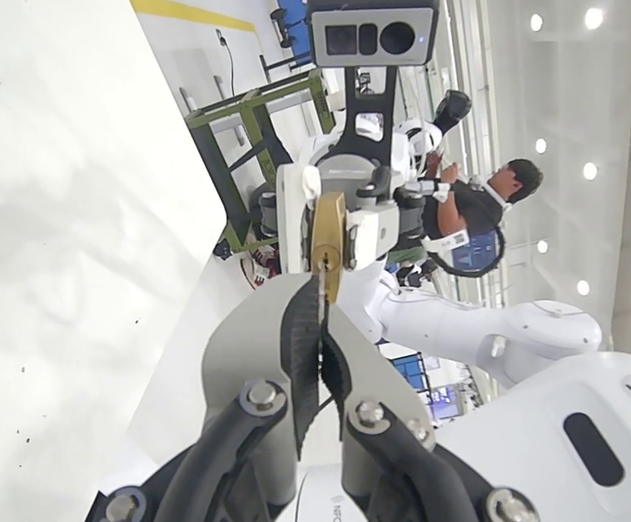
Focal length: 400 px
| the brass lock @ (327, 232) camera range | 0.16 m |
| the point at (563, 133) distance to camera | 4.78 m |
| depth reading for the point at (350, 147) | 0.29 m |
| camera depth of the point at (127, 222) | 0.47 m |
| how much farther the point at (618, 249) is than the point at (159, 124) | 3.68 m |
